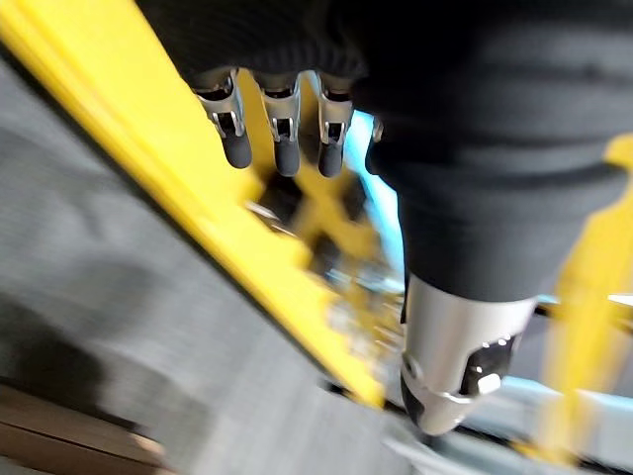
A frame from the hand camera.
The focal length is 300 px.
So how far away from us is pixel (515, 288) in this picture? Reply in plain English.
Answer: From where the picture was taken, pixel (515, 288) is about 6.5 cm away.
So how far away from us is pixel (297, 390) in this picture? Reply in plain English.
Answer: From where the picture was taken, pixel (297, 390) is about 91.2 cm away.
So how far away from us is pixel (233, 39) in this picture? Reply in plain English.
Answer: From where the picture was taken, pixel (233, 39) is about 6.7 cm away.
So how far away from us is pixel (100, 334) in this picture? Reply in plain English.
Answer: From where the picture was taken, pixel (100, 334) is about 49.8 cm away.
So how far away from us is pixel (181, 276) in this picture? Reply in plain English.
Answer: From where the picture was taken, pixel (181, 276) is about 60.0 cm away.
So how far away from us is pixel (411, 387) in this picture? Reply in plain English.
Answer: From where the picture was taken, pixel (411, 387) is about 9.6 cm away.
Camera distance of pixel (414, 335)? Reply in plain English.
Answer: The distance between the lens and pixel (414, 335) is 8.6 cm.
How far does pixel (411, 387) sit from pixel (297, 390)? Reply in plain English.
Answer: Pixel (297, 390) and pixel (411, 387) sit about 91.4 cm from each other.
